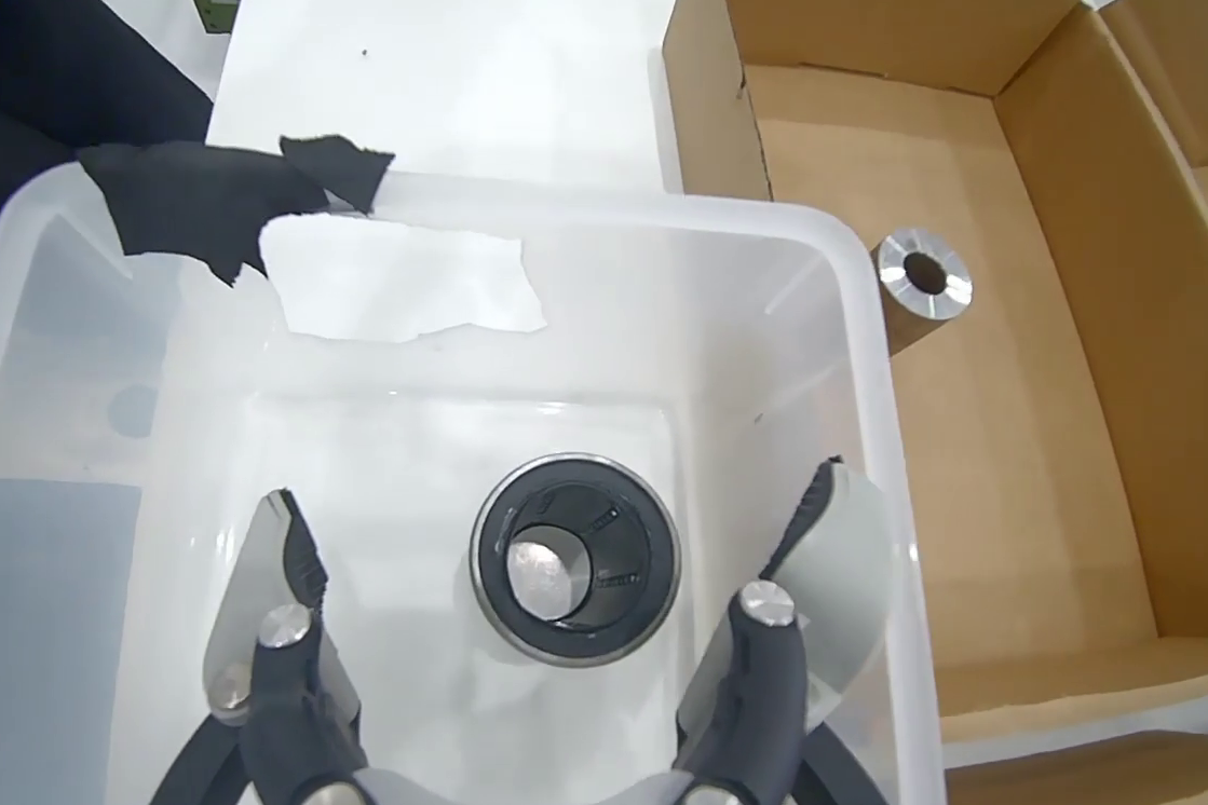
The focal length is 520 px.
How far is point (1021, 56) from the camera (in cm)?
24.6
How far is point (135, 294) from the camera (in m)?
0.136
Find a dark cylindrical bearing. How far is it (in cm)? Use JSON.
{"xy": [561, 576], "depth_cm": 18.7}
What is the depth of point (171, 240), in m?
0.122
